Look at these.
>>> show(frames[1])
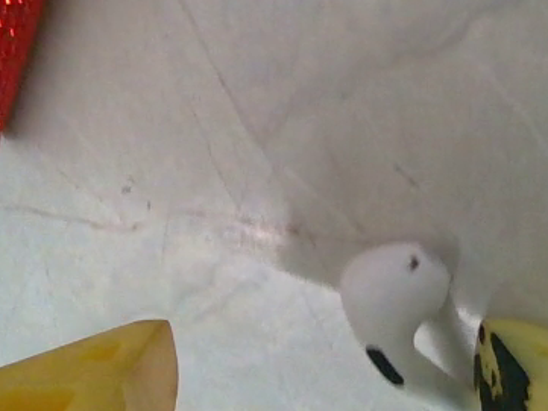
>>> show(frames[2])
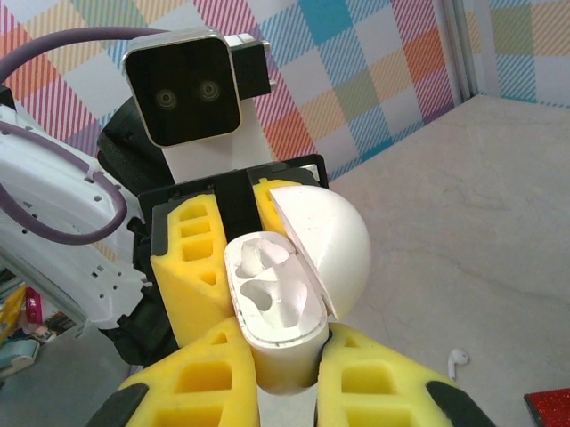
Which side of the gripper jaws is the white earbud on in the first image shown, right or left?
Right
